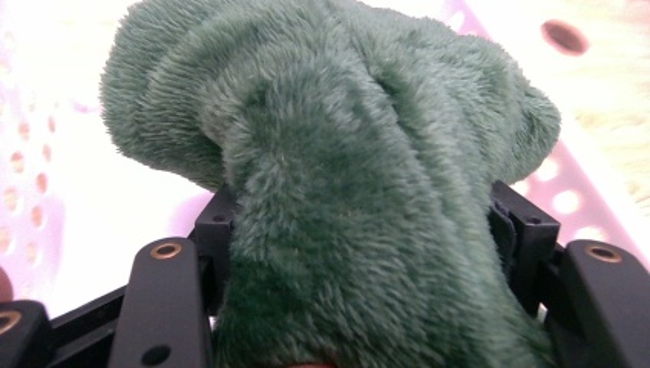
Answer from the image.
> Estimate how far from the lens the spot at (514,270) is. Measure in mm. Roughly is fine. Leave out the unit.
76
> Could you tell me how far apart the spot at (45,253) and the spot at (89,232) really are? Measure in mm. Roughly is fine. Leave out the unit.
18
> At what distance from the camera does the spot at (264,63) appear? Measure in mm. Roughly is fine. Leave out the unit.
75
